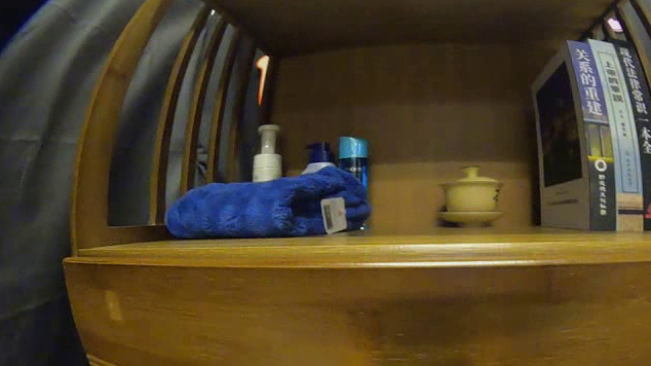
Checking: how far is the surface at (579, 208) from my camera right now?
28.6 centimetres
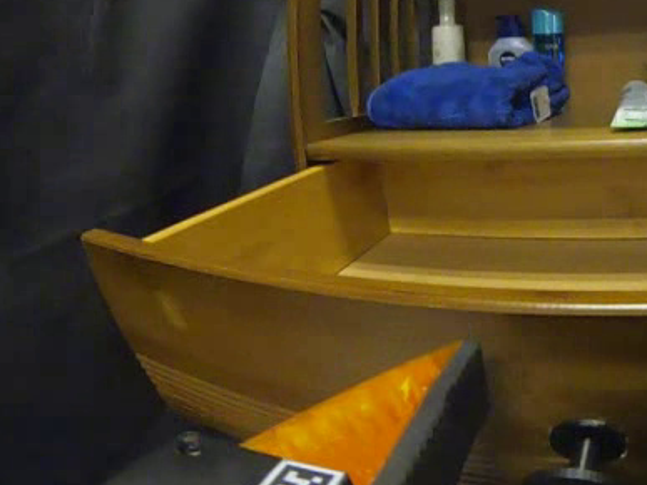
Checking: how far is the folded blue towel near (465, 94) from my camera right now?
50.3 centimetres
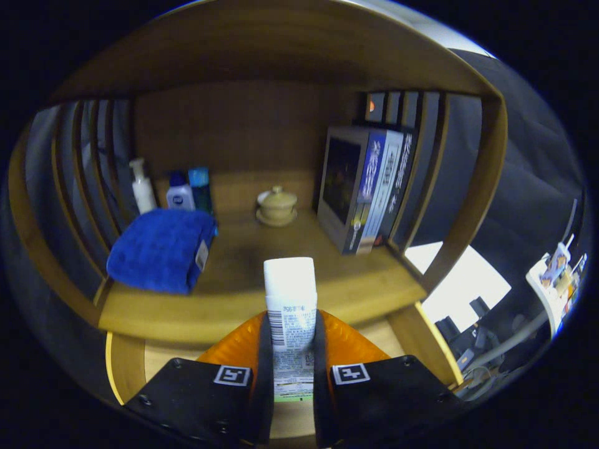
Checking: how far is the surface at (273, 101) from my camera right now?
42.6 centimetres
